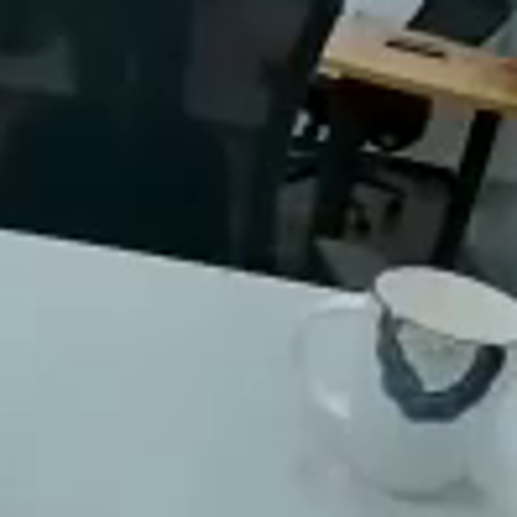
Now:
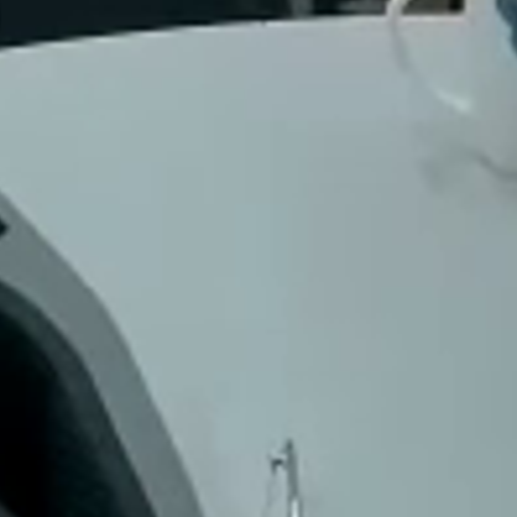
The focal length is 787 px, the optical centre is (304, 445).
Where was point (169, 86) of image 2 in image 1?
[116, 315]
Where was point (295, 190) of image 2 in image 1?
[181, 453]
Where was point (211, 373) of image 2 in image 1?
out of view
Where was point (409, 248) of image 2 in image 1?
out of view
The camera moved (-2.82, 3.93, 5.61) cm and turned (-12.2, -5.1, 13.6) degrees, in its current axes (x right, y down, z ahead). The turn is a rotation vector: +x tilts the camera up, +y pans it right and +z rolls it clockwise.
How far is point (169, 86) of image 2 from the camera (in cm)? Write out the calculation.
In image 1: (116, 315)
Lens distortion: too large to triangulate
Estimated depth ≈ 39.2 cm
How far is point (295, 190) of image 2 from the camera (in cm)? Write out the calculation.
In image 1: (181, 453)
Lens distortion: too large to triangulate
Estimated depth ≈ 31.3 cm
